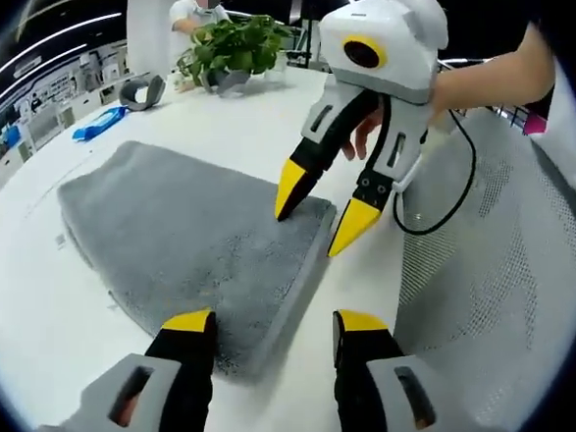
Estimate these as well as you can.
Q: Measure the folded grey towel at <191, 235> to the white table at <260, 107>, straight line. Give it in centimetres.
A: approximately 40.6 cm
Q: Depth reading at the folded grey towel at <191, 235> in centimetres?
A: approximately 17.1 cm
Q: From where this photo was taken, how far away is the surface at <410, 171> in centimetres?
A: approximately 11.9 cm
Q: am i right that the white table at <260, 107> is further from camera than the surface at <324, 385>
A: yep
